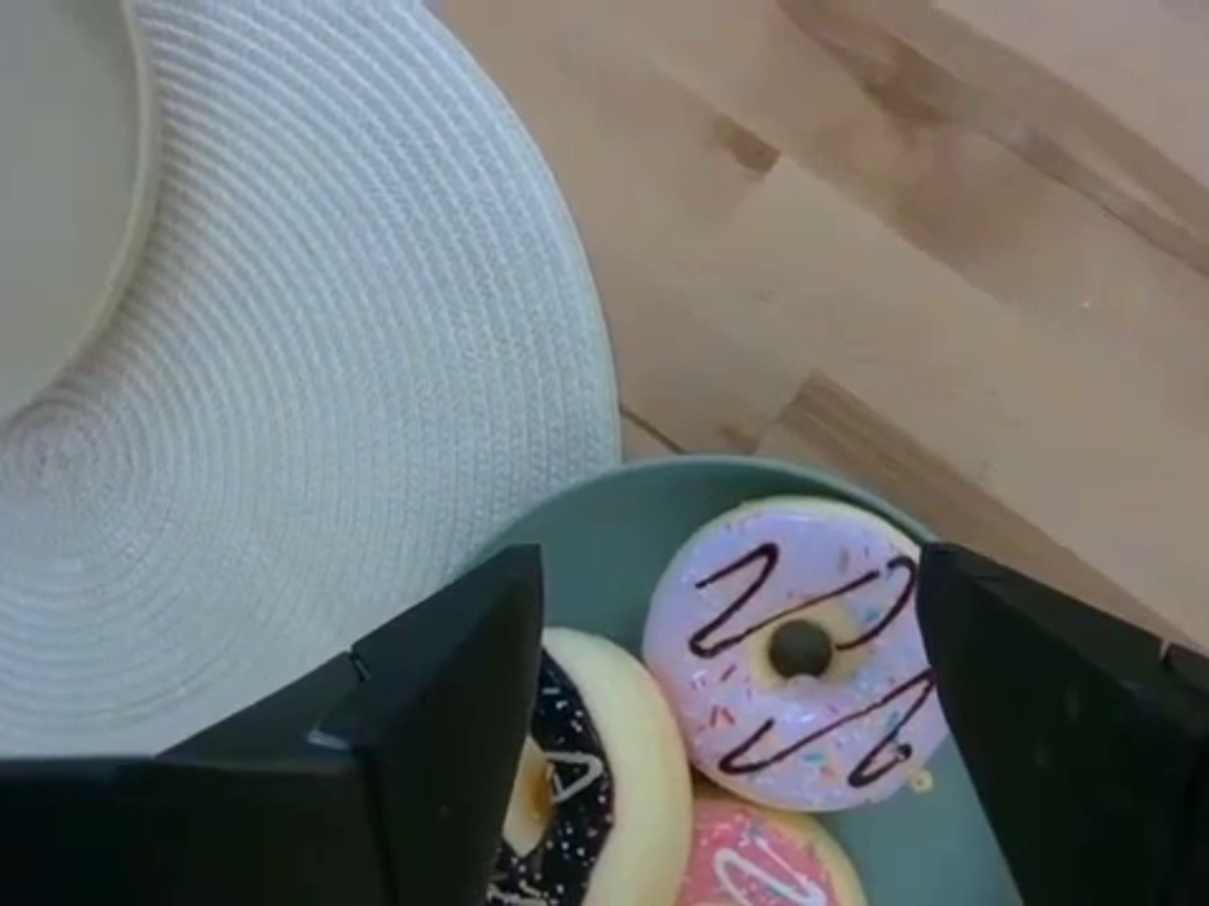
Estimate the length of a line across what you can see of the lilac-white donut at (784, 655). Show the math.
Real size ≈ 8.0 cm
Edges: (765, 502), (813, 810)
Apparent size = sqrt((813 - 765)^2 + (810 - 502)^2) = 312 px
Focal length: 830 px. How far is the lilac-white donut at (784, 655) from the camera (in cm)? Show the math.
Distance from the camera = focal length * real size / apparent size = 830 * 8.0 / 312 = 21.3 cm
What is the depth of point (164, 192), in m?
0.25
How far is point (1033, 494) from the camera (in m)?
0.23
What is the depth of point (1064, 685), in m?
0.08
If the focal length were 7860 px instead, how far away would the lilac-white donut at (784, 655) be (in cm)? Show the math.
Distance from the camera = focal length * real size / apparent size = 7860 * 8.0 / 312 = 201.5 cm
